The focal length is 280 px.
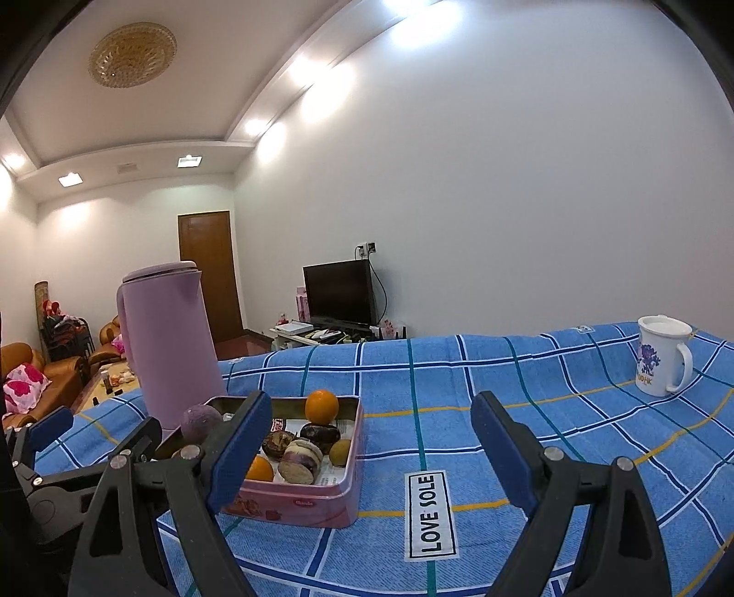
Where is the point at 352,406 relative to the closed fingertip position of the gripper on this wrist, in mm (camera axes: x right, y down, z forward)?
(-21, 68, 186)

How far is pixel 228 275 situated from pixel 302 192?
92.60 inches

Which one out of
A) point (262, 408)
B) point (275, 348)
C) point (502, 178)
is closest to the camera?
point (262, 408)

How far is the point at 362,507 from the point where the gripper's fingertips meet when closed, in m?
0.142

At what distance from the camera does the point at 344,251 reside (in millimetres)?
2169

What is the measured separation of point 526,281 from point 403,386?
1.146 metres

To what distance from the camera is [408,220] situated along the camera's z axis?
1676mm

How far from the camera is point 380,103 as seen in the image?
1583 millimetres

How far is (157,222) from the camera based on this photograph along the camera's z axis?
317.8 cm

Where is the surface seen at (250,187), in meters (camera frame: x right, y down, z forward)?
(-1.667, -1.804, 3.393)

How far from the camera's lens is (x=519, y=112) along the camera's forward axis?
0.987 metres

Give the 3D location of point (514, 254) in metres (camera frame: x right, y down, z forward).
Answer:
(0.718, -0.306, 1.246)

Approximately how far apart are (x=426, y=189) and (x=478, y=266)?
0.555 meters

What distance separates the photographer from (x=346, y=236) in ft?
6.969

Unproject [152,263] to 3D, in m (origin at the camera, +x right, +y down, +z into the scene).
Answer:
(-3.220, -0.777, 3.199)

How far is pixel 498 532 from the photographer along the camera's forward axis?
0.471ft

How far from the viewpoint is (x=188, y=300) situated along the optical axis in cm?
31.6

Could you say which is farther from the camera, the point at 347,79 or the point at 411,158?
the point at 347,79

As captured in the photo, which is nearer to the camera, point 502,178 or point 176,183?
point 502,178

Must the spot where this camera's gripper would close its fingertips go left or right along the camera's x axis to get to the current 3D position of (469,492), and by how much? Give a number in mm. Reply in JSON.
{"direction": "right", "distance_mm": 82}

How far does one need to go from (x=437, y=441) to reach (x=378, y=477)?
7.9 centimetres

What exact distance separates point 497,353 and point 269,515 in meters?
0.360

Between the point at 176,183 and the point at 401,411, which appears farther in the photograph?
the point at 176,183

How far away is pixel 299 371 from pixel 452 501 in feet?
0.979

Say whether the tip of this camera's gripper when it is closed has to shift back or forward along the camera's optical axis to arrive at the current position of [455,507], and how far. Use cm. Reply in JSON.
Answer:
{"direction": "forward", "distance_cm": 5.0}

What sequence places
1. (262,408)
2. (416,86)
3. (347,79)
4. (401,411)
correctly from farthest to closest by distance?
1. (347,79)
2. (416,86)
3. (401,411)
4. (262,408)

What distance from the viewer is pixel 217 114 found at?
229.8 centimetres
